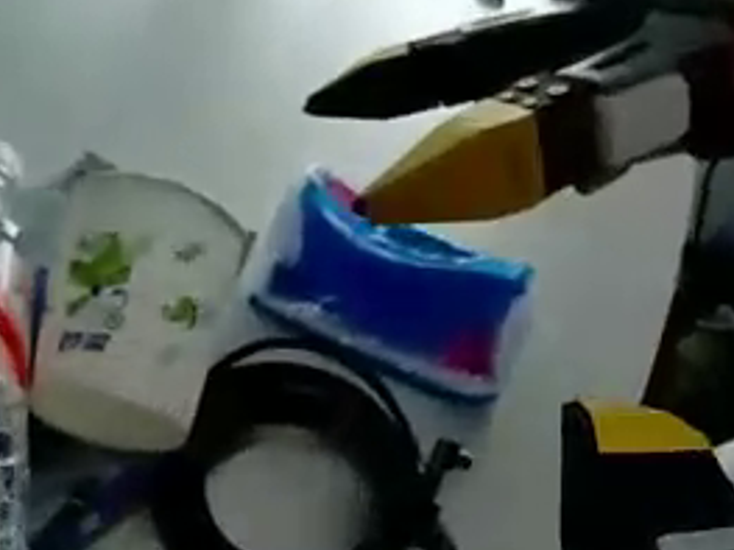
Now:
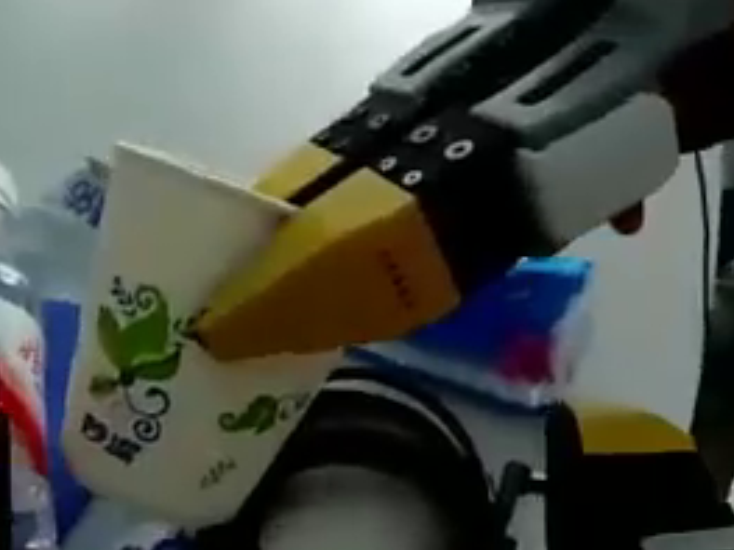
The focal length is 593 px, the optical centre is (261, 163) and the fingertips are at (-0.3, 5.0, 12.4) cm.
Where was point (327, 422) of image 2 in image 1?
[271, 386]
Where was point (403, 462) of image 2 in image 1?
[336, 429]
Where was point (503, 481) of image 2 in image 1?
[433, 456]
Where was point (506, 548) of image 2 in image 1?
[431, 514]
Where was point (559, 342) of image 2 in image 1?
[500, 340]
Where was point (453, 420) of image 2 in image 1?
[391, 398]
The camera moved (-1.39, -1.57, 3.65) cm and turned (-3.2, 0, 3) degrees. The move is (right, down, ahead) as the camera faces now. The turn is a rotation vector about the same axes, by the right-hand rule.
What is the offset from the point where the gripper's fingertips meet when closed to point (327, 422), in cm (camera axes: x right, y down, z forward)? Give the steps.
Same point in image 1: (271, 386)
Lens distortion: too large to triangulate
Depth: about 20.2 cm
Right of the camera: about 2.4 cm
Down from the camera: about 9.5 cm
From the fingertips = (right, down, depth) - fingertips = (2.4, 9.5, 20.2) - (-0.3, 5.0, 12.4) = (2.7, 4.5, 7.8) cm
Between the fingers? no
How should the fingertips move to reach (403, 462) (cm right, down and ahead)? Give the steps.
Same point in image 1: (336, 429)
Lens distortion: too large to triangulate
Depth: about 19.7 cm
Right of the camera: about 5.3 cm
Down from the camera: about 11.1 cm
From the fingertips = (right, down, depth) - fingertips = (5.3, 11.1, 19.7) - (-0.3, 5.0, 12.4) = (5.6, 6.1, 7.3) cm
Between the fingers? no
